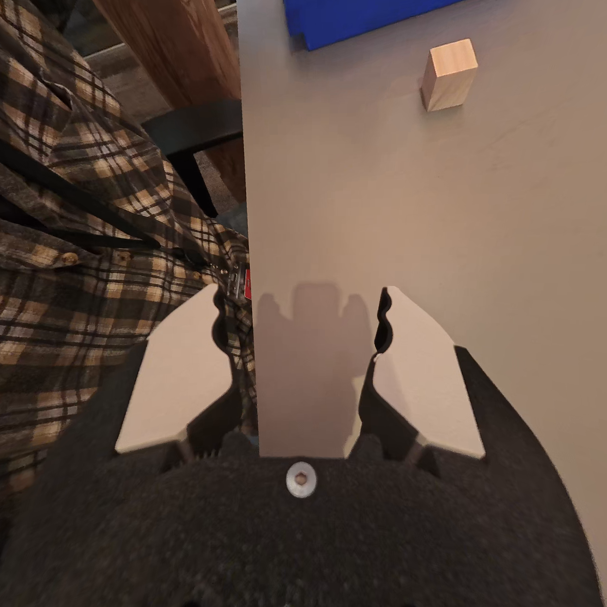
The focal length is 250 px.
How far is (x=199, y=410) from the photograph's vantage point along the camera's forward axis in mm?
65

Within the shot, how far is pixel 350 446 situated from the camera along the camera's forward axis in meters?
0.23

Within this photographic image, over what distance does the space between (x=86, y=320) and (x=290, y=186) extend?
0.833ft

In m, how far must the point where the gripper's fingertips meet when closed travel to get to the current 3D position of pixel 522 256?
0.23

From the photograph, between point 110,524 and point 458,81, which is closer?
point 110,524

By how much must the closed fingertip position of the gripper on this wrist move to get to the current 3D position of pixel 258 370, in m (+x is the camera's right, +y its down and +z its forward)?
(-0.047, 0.080, 0.123)

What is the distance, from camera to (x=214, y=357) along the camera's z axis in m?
0.08

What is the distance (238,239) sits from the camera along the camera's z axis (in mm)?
458

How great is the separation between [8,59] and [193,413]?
33.1cm

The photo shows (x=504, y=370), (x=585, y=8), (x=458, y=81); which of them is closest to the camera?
(x=504, y=370)

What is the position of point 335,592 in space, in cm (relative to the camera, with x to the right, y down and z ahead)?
(0.5, 4.2, 3.7)

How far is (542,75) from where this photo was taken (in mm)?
275

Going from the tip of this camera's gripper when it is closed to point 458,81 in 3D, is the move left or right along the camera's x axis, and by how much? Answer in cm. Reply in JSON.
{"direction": "right", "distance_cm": 15.9}

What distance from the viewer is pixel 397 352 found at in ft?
0.28

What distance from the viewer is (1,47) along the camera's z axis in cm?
20.1

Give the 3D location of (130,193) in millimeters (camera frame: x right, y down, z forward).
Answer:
(-198, -127, 292)

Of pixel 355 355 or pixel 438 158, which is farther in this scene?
pixel 438 158

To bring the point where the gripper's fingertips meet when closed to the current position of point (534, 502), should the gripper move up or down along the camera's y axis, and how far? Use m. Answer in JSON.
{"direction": "down", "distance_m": 0.048}

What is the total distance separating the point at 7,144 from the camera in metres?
0.19

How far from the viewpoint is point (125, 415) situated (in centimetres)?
6.4

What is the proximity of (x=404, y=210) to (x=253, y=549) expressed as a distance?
295 mm

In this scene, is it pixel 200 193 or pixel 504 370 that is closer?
pixel 504 370

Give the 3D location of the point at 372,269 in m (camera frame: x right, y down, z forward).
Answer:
(0.072, -0.036, 0.267)

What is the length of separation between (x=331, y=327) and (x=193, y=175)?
471 millimetres

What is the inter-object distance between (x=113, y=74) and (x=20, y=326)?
2315 mm

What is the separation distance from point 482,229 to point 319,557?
29.8 centimetres

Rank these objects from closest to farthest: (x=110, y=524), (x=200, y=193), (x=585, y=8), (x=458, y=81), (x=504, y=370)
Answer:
(x=110, y=524) < (x=504, y=370) < (x=458, y=81) < (x=585, y=8) < (x=200, y=193)
